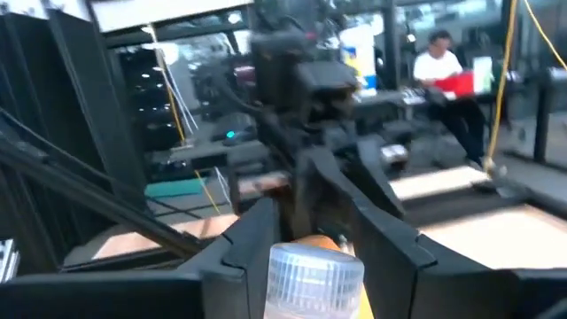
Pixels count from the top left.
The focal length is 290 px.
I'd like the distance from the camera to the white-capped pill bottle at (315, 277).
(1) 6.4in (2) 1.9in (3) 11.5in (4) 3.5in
4
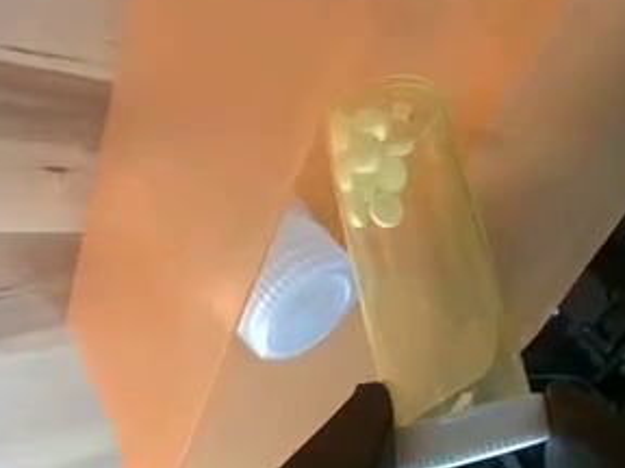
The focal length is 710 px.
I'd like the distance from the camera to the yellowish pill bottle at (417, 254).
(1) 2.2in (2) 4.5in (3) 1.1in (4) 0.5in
2
